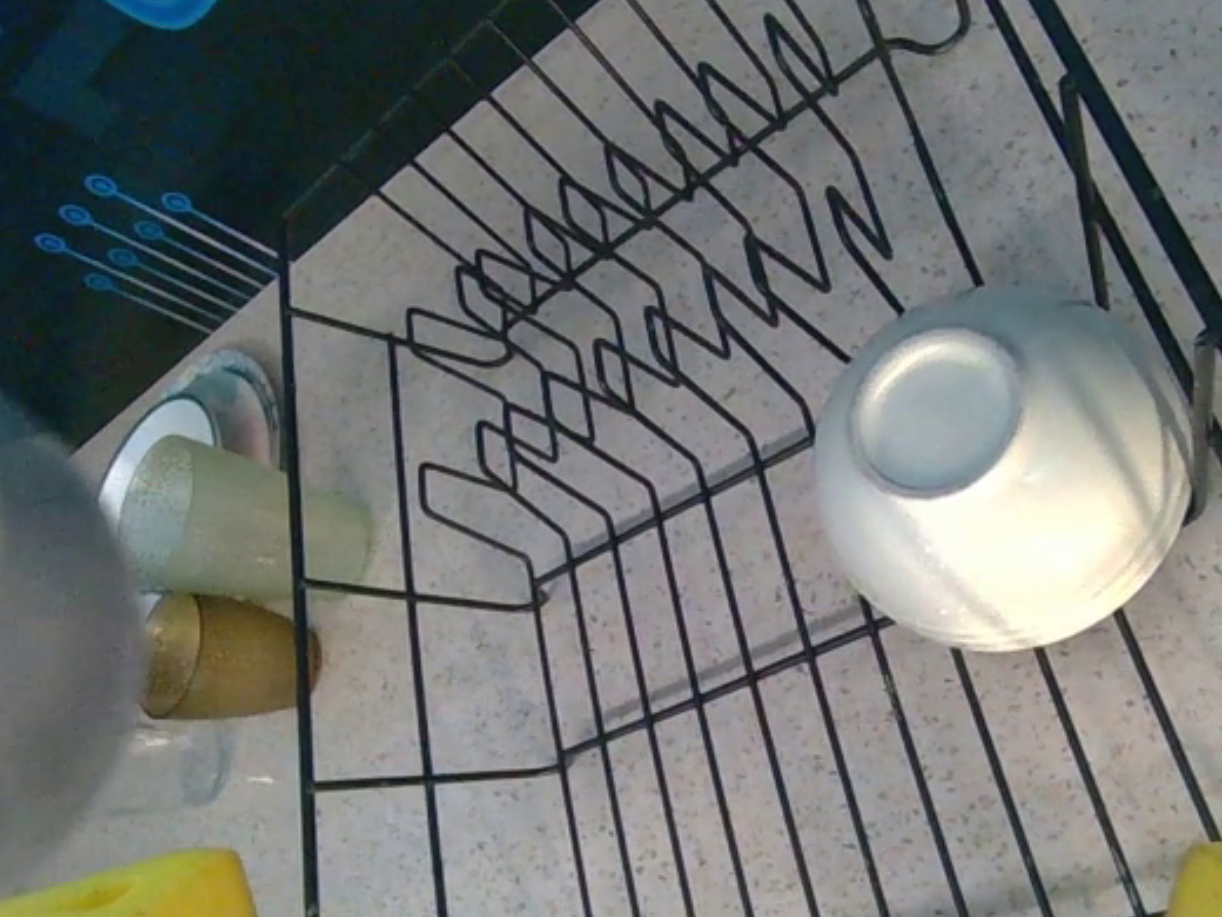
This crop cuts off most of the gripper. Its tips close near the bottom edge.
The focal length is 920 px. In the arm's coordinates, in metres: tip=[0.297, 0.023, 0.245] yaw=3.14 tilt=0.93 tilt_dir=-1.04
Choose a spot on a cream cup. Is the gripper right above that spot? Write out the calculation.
Cream cup: pixel (1009, 473)
Going straight down, the gripper lands at: (1149, 855)
Error right in the picture ≈ -0.005 m
Error up in the picture ≈ 0.096 m
Picture right, in the arm's axes = (cos(yaw), sin(yaw)) = (cos(3.14), sin(3.14)) = (-1.000, 0.002)
Picture up, in the arm's axes = (-sin(yaw), cos(yaw)) = (-0.002, -1.000)
Move = error right × picture right + error up × picture up = -0.005 × (-1.000, 0.002) + 0.096 × (-0.002, -1.000) = (0.005, -0.096) m
Goal = tip + move = (0.297, 0.023) + (0.005, -0.096) = (0.302, -0.073) m
Distance to move = √(0.005² + (-0.096)²) = 0.096 m
Lined up (within 0.02 m)? 0.096 ≥ 0.02, so no
